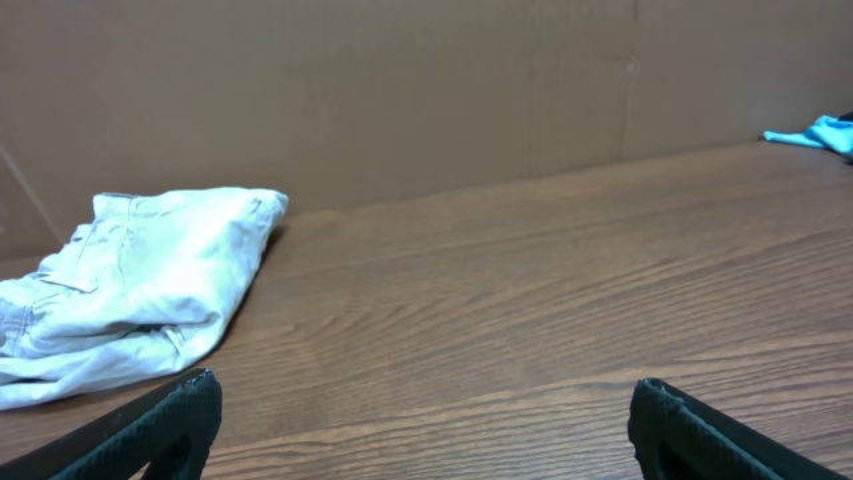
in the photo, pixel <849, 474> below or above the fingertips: Below.
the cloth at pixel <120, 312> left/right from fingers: 253 millimetres left.
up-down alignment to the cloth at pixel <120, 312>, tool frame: 136 millimetres down.
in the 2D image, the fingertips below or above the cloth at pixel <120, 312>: Below.
